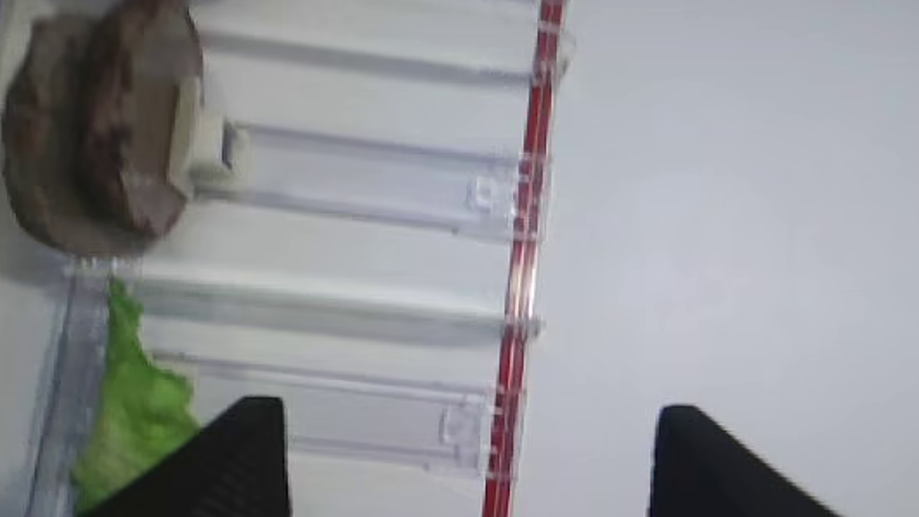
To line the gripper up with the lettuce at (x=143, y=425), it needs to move 10 centimeters to the left.
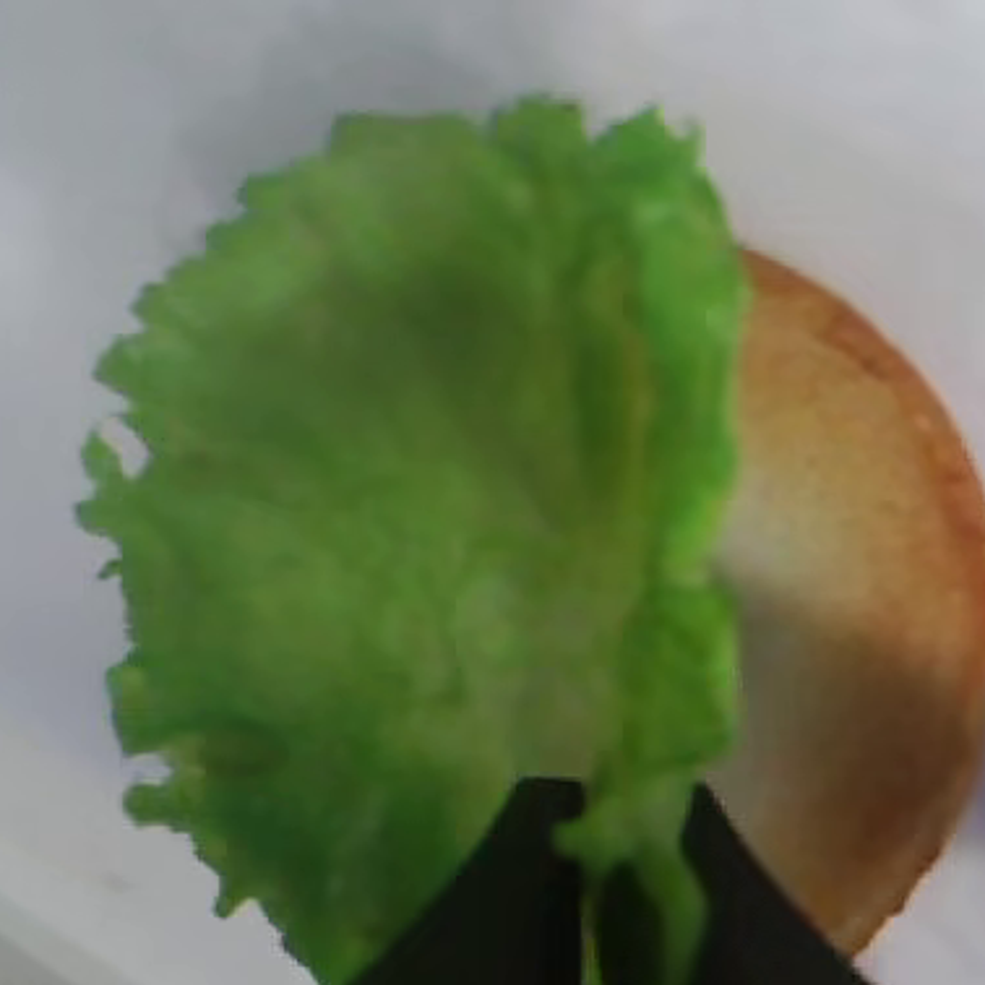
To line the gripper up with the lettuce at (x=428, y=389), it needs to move 2 centimeters to the left.
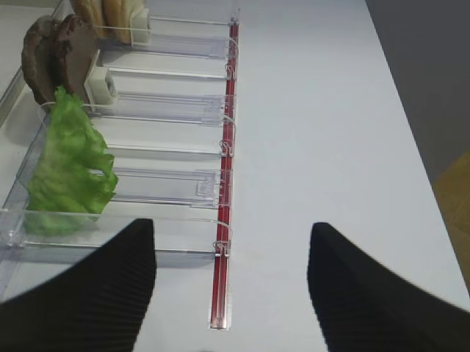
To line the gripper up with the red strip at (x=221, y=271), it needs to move 1 centimeter to the left.
